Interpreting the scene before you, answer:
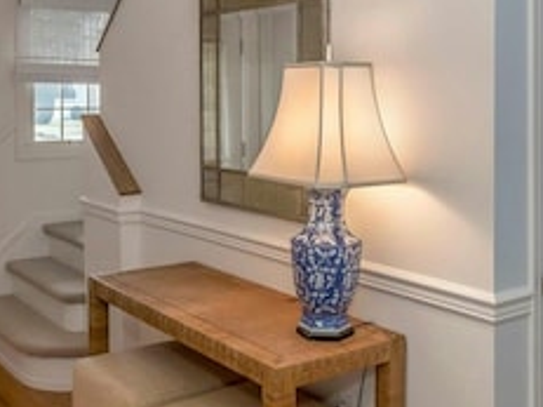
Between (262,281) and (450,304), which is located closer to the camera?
(450,304)

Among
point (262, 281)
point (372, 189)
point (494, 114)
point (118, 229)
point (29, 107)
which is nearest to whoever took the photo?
point (494, 114)

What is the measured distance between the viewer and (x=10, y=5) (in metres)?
4.40

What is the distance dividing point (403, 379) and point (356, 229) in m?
0.44

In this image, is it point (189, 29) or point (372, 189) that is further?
point (189, 29)

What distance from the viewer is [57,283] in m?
4.06

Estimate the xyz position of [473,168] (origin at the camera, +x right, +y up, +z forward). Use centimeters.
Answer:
(51, 9, 195)

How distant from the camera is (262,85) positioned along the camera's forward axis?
8.57 feet

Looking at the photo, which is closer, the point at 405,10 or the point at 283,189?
the point at 405,10

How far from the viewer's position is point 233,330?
223 centimetres

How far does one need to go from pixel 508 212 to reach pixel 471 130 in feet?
0.74

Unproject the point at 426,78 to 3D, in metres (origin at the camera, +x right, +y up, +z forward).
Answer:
(0.41, 0.33, 2.05)

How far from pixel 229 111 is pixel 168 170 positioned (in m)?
0.53

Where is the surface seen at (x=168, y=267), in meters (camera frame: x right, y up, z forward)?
(-0.39, -0.23, 3.02)

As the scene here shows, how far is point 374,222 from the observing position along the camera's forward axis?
226cm

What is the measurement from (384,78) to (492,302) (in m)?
0.67

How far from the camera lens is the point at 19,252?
4.62 meters

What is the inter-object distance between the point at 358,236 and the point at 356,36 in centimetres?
58

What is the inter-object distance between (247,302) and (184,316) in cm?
24

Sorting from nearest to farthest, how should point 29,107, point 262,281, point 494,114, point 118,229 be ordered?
point 494,114, point 262,281, point 118,229, point 29,107

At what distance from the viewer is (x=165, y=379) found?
8.46ft

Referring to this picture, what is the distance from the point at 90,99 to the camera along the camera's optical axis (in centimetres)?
478

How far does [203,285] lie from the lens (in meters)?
2.71
